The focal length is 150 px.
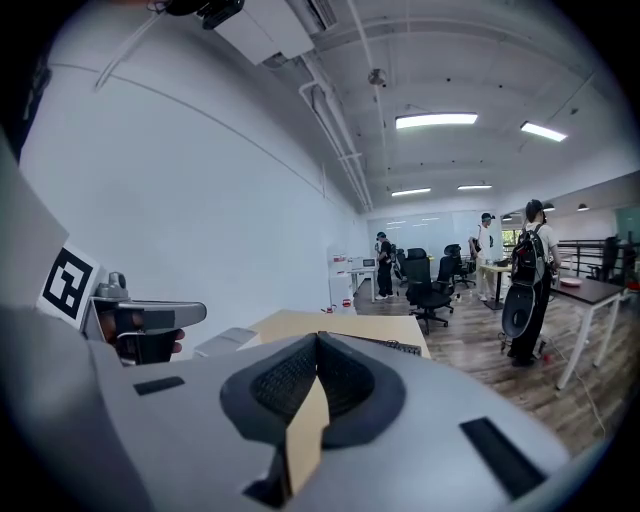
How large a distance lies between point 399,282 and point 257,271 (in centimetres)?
452.0

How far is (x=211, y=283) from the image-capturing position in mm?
693

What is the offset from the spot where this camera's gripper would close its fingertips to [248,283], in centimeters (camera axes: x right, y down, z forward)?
(-45.6, 10.9, 81.5)

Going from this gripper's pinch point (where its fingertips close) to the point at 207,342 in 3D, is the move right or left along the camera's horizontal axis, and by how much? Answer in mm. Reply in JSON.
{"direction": "left", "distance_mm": 489}

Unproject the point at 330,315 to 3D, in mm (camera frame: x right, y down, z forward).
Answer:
(73, 392, 1002)

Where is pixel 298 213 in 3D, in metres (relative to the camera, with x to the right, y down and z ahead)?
(-0.226, -0.477, 1.551)

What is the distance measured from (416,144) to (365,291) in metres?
3.918

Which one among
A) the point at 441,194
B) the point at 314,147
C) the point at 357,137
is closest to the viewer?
the point at 314,147

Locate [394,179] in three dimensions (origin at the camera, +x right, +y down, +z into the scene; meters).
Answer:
(2.372, -2.519, 4.207)

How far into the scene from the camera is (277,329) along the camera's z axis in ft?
2.760

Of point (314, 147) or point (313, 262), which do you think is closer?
point (313, 262)

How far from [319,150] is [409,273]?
2.469 metres

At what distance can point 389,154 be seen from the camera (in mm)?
3186

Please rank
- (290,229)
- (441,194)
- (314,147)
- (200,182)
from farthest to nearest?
(441,194) > (314,147) > (290,229) > (200,182)

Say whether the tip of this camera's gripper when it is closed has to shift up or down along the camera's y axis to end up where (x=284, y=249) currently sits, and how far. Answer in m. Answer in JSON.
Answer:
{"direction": "up", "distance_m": 0.133}

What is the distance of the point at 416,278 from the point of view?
6.425 ft

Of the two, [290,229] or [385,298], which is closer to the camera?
[290,229]

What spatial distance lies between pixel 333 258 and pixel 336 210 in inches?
43.69

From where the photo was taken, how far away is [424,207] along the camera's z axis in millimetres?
4064

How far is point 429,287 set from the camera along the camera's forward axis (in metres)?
1.945

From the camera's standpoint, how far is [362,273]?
3043mm

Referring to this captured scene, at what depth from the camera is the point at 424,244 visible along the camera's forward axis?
13.539ft

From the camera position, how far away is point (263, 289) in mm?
1041

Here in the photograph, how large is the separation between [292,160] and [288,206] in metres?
0.596

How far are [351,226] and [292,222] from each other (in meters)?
2.657

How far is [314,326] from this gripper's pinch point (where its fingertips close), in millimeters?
820

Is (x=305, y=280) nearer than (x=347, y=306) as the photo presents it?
Yes
